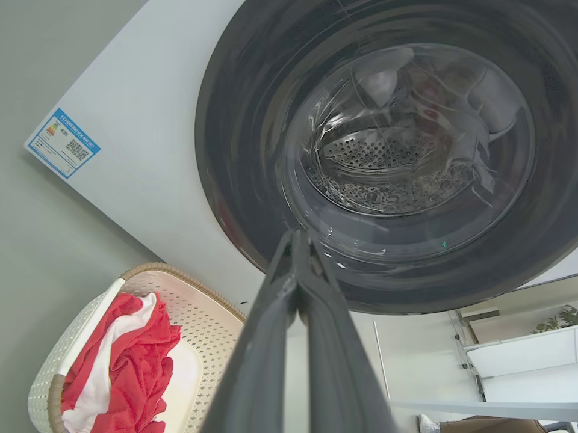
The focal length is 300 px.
I'd like the distance from the camera to the surface at (x=238, y=119). [centimetres] Return JSON. Answer: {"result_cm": 33.2}
From the camera, how far is the surface at (x=175, y=146) in centimetres? Return JSON. Answer: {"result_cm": 39.2}
What's the distance between the surface at (x=522, y=264) and the surface at (x=175, y=146) in centimetres? Return JSON. Answer: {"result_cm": 49.9}
Straight-line distance, the surface at (x=114, y=165) to the surface at (x=61, y=32) in centimetres? Return JSON. Answer: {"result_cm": 37.6}
